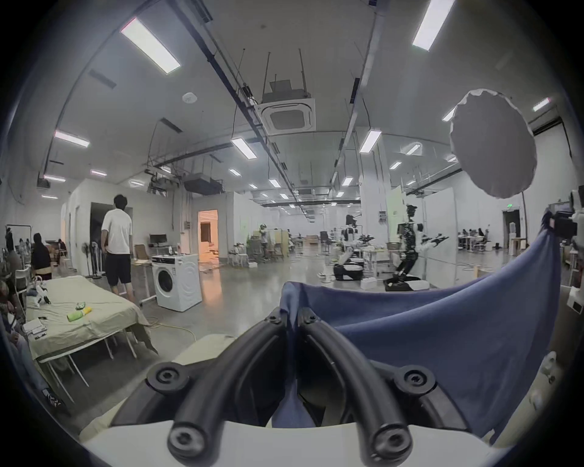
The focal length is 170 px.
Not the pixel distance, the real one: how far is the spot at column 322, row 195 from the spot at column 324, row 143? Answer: I get 273.5 centimeters.
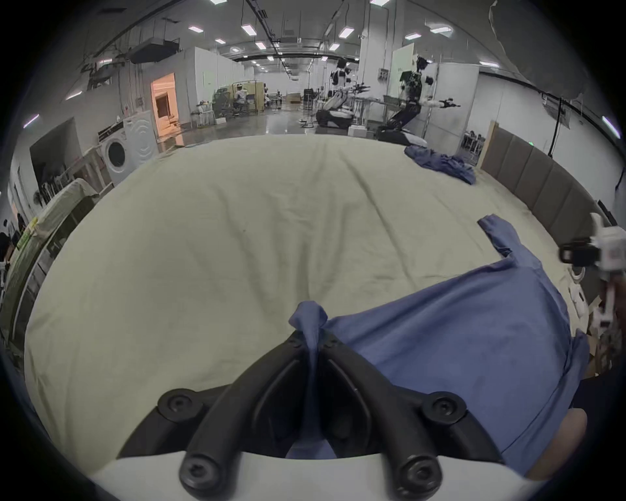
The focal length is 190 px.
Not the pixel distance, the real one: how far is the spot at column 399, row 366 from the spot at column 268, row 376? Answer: I get 11.8 centimeters.
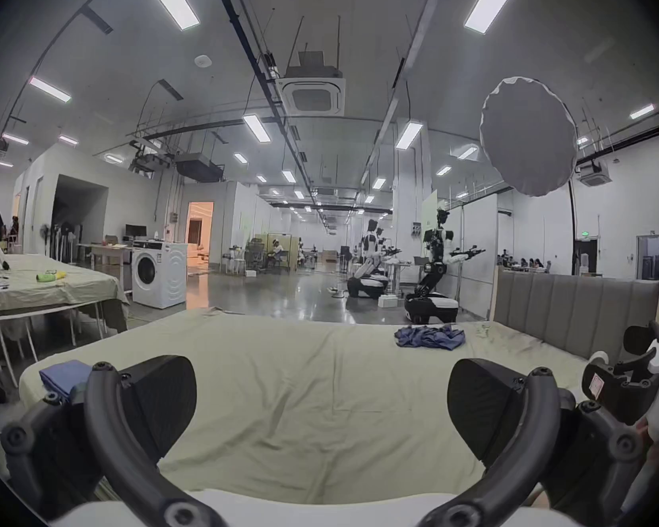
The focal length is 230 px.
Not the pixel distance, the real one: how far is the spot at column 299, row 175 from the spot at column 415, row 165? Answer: I get 443.9 centimeters.
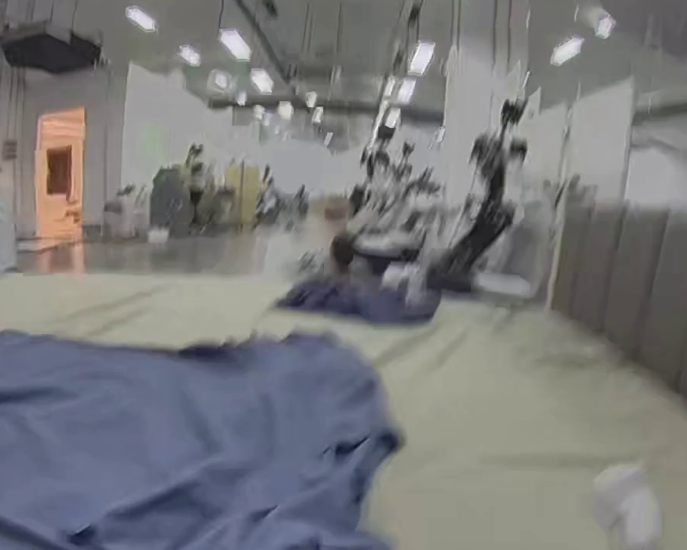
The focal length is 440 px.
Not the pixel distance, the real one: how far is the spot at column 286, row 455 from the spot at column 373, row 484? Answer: I get 9.2 centimeters.
